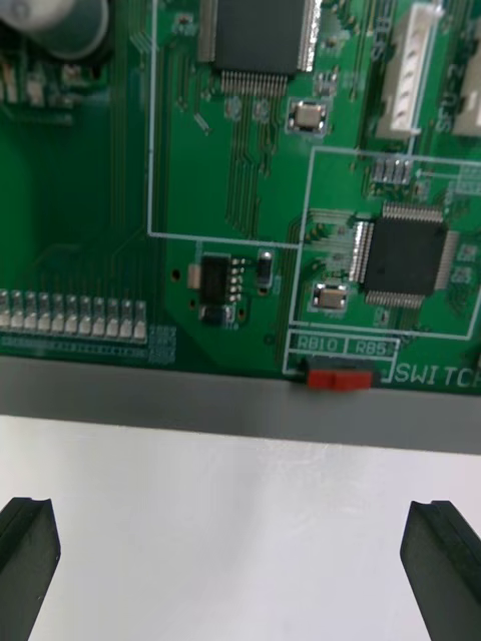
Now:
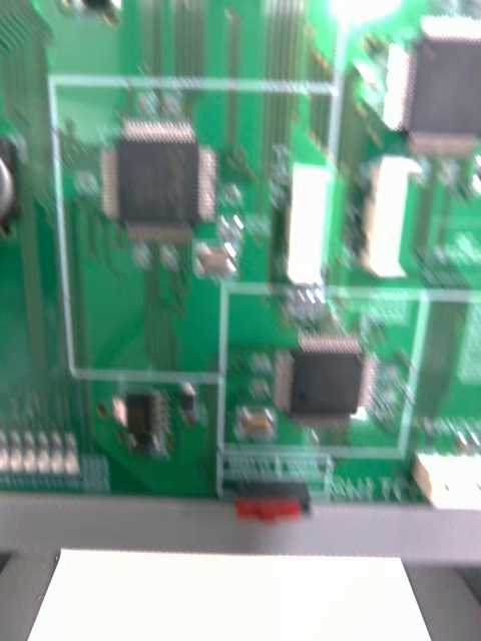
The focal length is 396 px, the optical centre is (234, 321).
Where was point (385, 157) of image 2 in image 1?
out of view
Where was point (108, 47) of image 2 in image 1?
out of view
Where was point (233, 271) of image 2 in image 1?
[324, 132]
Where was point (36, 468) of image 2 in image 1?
[104, 336]
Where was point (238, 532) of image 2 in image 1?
[298, 415]
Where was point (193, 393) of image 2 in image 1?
[271, 259]
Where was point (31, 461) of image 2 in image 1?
[100, 329]
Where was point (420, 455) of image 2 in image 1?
out of view
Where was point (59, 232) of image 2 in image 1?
[151, 78]
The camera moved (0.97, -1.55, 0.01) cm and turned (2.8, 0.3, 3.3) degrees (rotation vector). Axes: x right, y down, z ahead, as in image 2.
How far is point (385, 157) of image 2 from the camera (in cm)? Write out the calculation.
Match in image 1: out of view, so can't triangulate
Depth ≈ 4.6 cm
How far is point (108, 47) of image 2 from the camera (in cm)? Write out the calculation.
Match in image 1: out of view, so can't triangulate
Depth ≈ 4.3 cm
